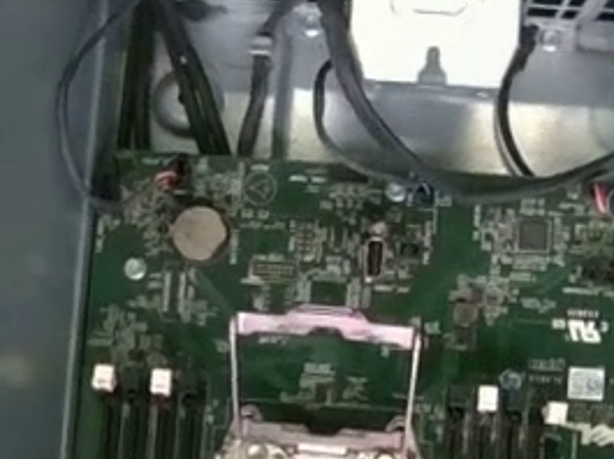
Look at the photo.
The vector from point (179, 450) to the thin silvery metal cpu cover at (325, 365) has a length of 2.4 inches.
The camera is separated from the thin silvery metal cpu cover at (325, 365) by 13.2 inches.
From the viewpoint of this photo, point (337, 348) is 13.2 inches away.
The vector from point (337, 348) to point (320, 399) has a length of 0.8 inches.
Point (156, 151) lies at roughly 13.8 inches from the camera.
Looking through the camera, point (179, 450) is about 13.2 inches away.
